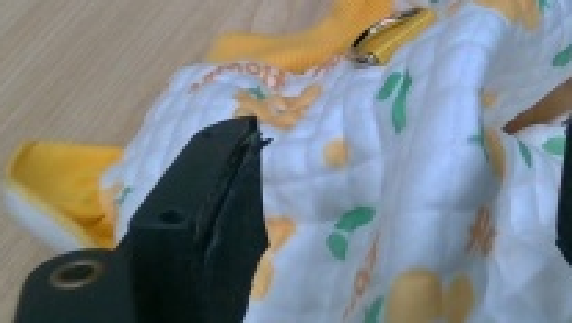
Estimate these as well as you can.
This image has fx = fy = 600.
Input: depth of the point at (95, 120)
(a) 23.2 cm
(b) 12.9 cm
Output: a
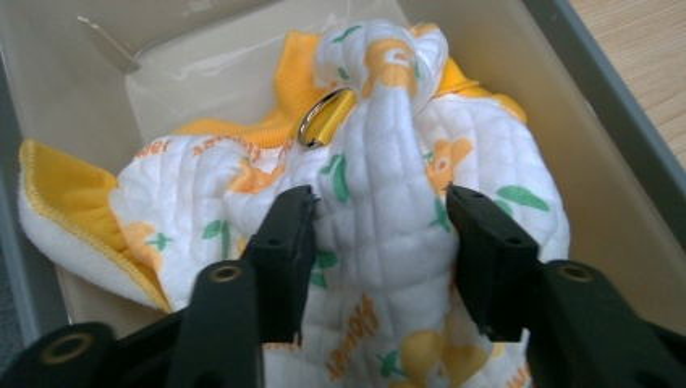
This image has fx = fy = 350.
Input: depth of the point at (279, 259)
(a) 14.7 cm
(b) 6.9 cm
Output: b
